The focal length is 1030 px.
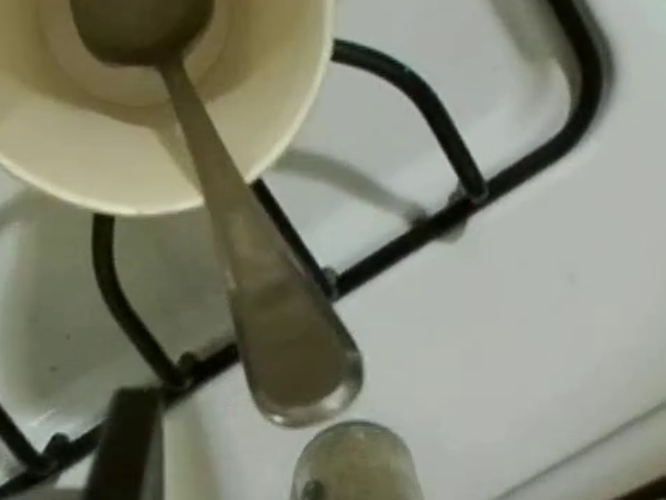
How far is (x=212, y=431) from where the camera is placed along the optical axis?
0.37 metres

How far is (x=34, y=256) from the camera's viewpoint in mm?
371

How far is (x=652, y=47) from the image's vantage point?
347mm

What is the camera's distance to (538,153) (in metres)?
0.35

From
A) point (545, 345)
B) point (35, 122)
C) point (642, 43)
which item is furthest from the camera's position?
point (545, 345)

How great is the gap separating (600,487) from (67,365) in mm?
200

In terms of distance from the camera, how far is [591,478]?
1.239ft

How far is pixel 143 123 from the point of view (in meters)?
0.28

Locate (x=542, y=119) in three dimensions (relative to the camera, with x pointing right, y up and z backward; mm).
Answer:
(70, 44, -362)

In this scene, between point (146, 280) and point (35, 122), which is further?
point (146, 280)

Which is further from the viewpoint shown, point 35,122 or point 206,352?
point 206,352

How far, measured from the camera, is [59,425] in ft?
1.25

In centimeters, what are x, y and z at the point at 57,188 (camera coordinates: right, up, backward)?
(-6.4, 1.4, -23.5)

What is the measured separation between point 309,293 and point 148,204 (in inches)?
2.02

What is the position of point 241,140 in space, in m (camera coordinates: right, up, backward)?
(-0.023, 0.027, -0.254)

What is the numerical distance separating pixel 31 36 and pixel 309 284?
125mm

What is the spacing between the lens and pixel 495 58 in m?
0.36

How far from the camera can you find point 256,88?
0.26m

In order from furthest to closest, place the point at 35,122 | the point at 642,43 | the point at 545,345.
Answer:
the point at 545,345, the point at 642,43, the point at 35,122

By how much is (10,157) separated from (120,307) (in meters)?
0.10

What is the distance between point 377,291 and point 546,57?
0.10 m

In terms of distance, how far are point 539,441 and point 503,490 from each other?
0.02 meters
